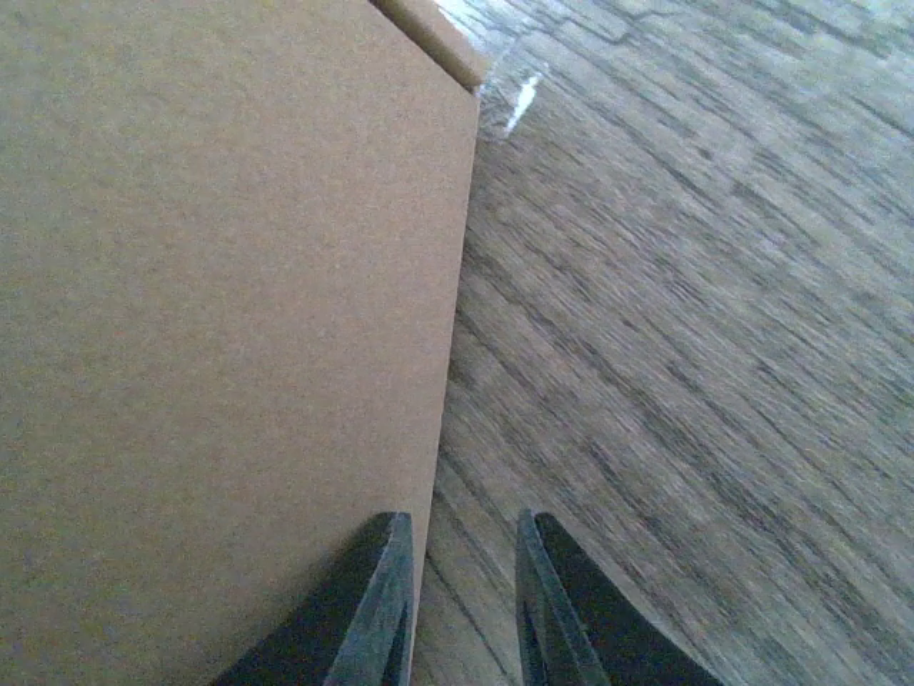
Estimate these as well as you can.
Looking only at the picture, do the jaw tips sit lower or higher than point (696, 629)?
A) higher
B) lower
A) higher
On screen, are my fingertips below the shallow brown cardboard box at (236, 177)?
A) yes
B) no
A) yes
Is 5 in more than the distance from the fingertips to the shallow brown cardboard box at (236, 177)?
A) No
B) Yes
B) Yes
